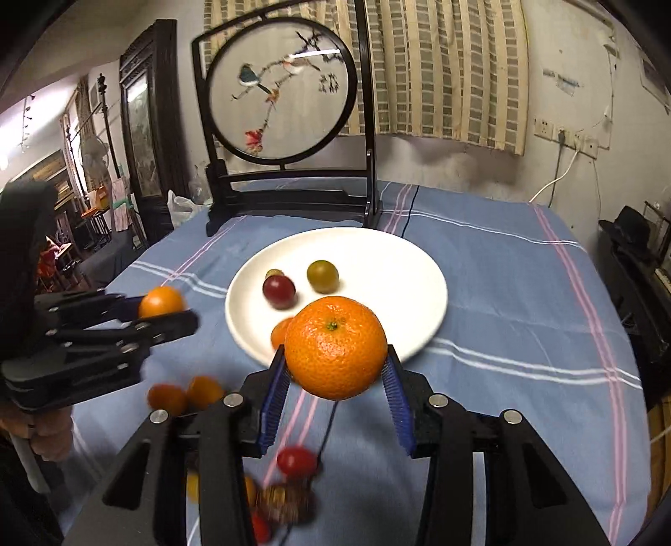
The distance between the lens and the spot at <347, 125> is 82.3 centimetres.
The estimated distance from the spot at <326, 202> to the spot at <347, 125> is 56.9 centimetres.
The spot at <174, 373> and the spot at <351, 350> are 24.7 centimetres apart.
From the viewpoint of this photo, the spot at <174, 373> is 23.8 centimetres away.
